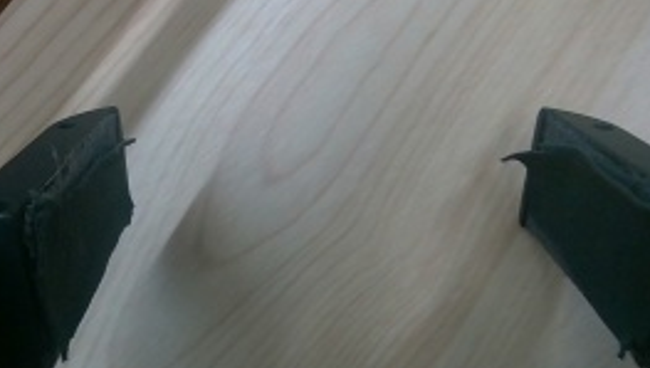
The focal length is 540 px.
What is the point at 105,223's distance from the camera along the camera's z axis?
0.089 metres

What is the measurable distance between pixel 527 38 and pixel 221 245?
0.258 feet

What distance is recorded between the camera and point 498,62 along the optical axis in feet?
0.379

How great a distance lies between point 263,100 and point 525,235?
60 mm

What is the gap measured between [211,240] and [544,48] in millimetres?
81

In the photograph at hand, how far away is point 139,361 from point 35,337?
0.123ft

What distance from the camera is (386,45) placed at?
4.65 inches

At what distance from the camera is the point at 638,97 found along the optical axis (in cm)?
11.2

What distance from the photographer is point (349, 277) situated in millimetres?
106

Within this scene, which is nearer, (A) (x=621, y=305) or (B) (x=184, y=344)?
(A) (x=621, y=305)

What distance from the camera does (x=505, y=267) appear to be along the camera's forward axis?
0.344ft

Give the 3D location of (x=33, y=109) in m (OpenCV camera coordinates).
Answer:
(-0.069, -0.017, 0.120)

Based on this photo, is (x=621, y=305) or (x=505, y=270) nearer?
(x=621, y=305)

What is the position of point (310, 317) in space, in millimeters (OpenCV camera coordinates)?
(-3, 25, 105)

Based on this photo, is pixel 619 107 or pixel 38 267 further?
pixel 619 107

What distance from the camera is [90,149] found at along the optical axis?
84 mm

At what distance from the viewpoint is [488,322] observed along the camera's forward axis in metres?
0.103

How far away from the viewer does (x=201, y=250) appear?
0.109 metres

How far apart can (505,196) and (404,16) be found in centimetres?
4.5

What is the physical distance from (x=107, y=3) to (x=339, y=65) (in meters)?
0.061

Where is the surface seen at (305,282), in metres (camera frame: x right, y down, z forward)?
(-0.004, 0.019, 0.106)
